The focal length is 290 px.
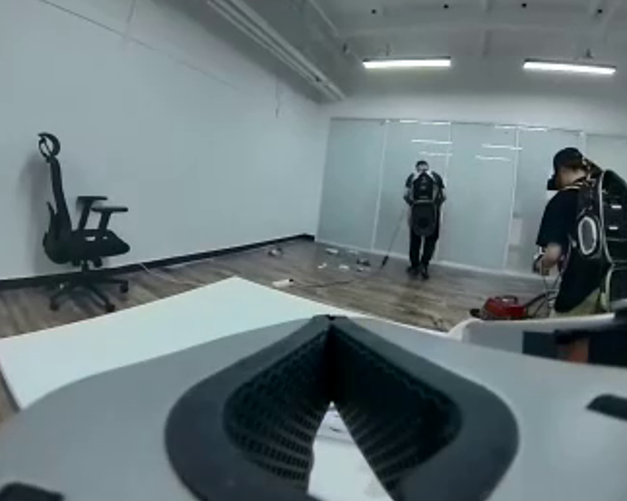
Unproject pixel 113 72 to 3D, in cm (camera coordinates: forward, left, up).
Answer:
(181.9, 165.9, 134.1)

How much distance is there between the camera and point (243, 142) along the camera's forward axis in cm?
336.2

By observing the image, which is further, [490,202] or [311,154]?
[311,154]

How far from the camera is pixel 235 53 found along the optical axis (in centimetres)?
284.5

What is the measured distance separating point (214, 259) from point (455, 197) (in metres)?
3.459

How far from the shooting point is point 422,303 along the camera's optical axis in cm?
276.1

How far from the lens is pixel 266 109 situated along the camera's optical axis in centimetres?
357.0

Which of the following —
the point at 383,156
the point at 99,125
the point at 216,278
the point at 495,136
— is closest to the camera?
the point at 99,125

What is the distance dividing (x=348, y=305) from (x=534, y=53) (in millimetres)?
4587

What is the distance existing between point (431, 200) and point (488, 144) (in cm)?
154.2

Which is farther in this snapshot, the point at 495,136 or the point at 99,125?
the point at 495,136

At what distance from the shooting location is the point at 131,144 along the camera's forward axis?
7.140 ft

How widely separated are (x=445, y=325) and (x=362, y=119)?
11.911 feet

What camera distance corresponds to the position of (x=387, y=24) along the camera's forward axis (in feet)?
10.266

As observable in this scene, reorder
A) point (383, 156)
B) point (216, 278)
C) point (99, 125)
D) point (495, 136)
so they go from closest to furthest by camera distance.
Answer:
point (99, 125)
point (216, 278)
point (495, 136)
point (383, 156)

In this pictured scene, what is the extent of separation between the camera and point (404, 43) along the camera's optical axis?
368.1cm

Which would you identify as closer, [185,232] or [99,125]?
[99,125]

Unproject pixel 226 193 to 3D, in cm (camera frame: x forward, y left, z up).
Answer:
(332.4, 103.1, 64.6)

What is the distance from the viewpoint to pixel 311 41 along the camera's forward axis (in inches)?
145.12

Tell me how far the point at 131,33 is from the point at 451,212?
4.518 m

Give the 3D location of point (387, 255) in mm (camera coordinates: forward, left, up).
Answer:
(4659, -1174, -99)

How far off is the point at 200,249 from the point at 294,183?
6.313 feet

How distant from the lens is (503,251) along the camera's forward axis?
3873 mm
